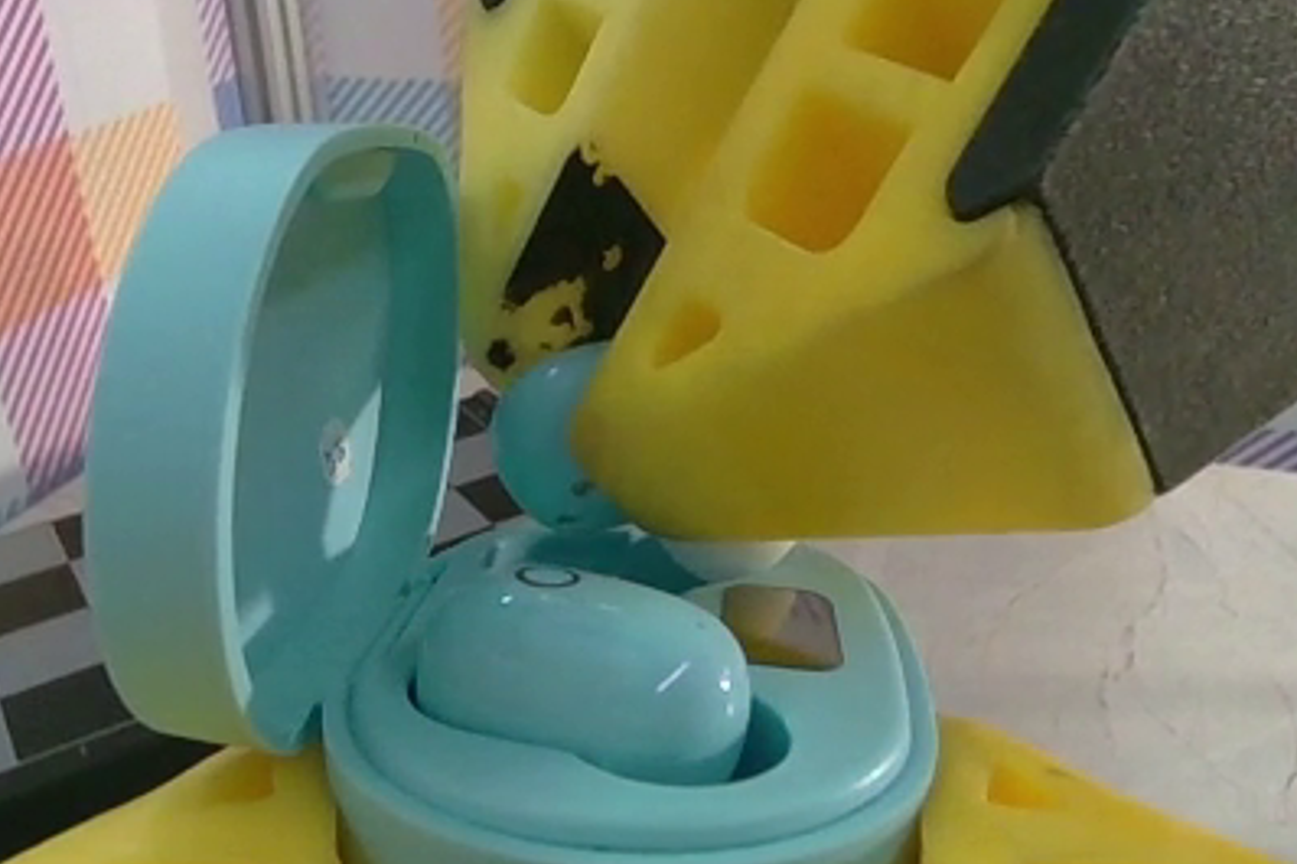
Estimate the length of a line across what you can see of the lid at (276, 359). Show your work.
Actual span: about 3.4 cm
Endpoints: (242, 742), (298, 129)
Apparent span = sqrt((298 - 242)^2 + (742 - 129)^2) = 616 px
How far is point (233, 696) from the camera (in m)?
0.067
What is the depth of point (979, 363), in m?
0.077
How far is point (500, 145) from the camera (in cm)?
11.1
